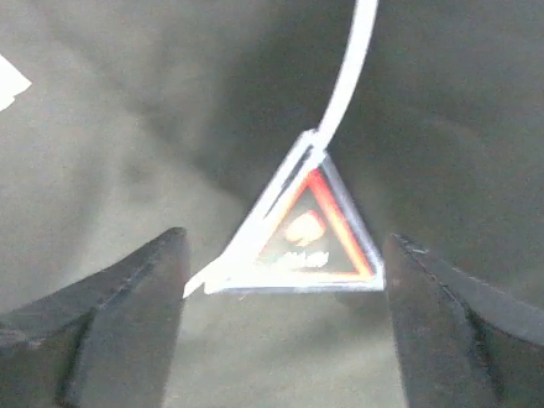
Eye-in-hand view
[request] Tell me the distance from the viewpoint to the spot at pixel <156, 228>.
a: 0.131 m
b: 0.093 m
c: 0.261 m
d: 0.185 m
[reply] d
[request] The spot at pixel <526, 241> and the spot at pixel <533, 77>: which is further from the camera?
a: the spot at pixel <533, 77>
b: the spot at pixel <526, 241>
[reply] b
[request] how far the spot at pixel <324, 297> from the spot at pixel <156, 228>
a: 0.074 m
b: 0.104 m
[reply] a
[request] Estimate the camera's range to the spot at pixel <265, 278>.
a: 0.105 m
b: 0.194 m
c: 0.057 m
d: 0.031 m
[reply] b
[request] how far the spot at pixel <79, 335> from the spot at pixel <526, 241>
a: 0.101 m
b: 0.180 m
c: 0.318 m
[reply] b
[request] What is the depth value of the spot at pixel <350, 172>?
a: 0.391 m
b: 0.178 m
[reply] b
